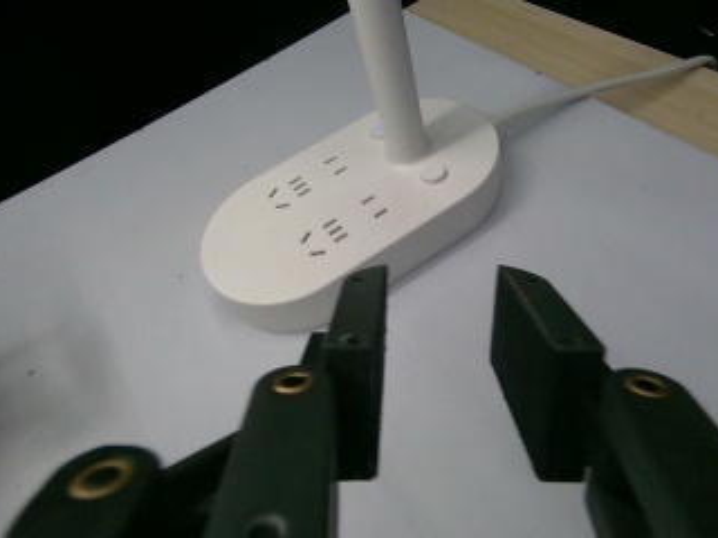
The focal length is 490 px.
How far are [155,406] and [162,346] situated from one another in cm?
3.6

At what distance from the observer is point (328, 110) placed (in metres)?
0.372

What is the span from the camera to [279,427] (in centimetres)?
6.2

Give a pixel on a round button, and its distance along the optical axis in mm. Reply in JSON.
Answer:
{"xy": [434, 171], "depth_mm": 258}

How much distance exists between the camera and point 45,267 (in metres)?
0.348

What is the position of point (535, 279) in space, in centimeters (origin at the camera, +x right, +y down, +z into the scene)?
(3.5, 0.2, 9.5)

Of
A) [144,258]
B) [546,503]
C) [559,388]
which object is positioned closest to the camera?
[559,388]

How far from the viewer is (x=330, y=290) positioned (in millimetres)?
239

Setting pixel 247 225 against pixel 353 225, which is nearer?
pixel 353 225

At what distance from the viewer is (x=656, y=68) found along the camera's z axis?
34.1cm

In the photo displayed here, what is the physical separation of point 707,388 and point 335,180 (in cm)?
20.4

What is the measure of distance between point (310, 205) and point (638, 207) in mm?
176

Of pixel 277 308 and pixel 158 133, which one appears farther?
pixel 158 133

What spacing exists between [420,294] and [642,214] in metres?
0.124

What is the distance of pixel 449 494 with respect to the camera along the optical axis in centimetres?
19.3

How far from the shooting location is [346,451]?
0.077 meters

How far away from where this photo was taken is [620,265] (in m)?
0.230

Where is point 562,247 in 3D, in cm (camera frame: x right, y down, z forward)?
(10.5, -1.1, 24.6)

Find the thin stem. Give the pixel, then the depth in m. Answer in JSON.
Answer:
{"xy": [389, 68], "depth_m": 0.224}

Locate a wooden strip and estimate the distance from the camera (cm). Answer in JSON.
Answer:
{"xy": [705, 106], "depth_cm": 30.8}
